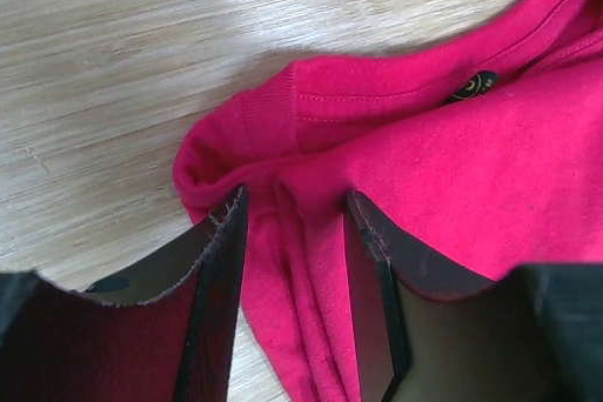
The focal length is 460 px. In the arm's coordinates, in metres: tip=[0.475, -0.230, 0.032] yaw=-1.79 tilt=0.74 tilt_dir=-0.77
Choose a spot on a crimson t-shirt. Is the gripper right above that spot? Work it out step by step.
Crimson t-shirt: pixel (497, 162)
Going straight down, the gripper lands at: (298, 197)
Offset right in the picture ≈ 0.080 m
Offset up in the picture ≈ 0.003 m
Picture right, in the arm's axes = (cos(yaw), sin(yaw)) = (cos(-1.79), sin(-1.79)) = (-0.217, -0.976)
Picture up, in the arm's axes = (-sin(yaw), cos(yaw)) = (0.976, -0.217)
Move = offset right × picture right + offset up × picture up = 0.080 × (-0.217, -0.976) + 0.003 × (0.976, -0.217) = (-0.014, -0.079) m
Goal = tip + move = (0.475, -0.230) + (-0.014, -0.079) = (0.461, -0.309) m
Distance to move = √((-0.014)² + (-0.079)²) = 0.080 m
Lined up (within 0.02 m)? 0.080 ≥ 0.02, so no
